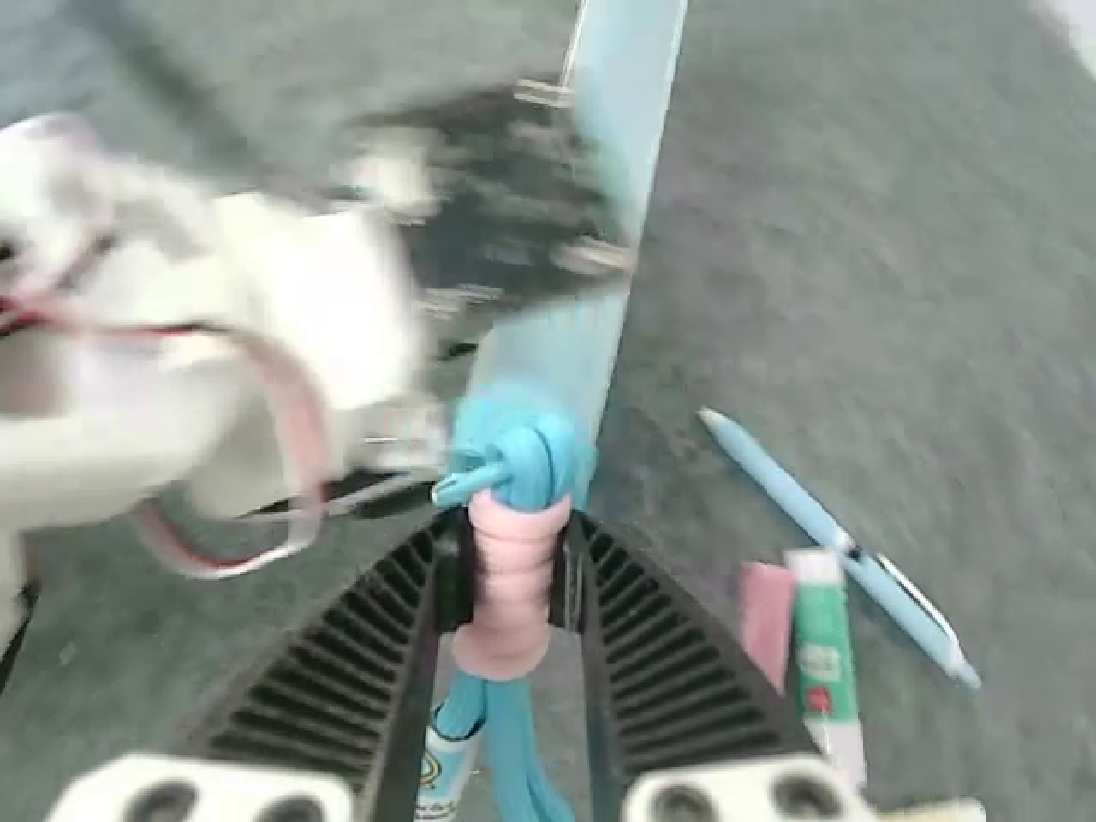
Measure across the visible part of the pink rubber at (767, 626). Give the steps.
Real size ≈ 1.8 cm
Endpoints: (740, 626), (790, 626)
Apparent size = 790 - 740 = 50 px
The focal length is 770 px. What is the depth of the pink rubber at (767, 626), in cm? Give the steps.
Distance from the camera = focal length × real size / apparent size = 770 × 1.8 / 50 = 27.7 cm
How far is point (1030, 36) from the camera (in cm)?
39.0
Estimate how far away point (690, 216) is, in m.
0.326
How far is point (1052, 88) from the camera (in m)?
0.386
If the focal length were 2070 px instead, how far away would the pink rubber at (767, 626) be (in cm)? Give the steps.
Distance from the camera = focal length × real size / apparent size = 2070 × 1.8 / 50 = 74.5 cm
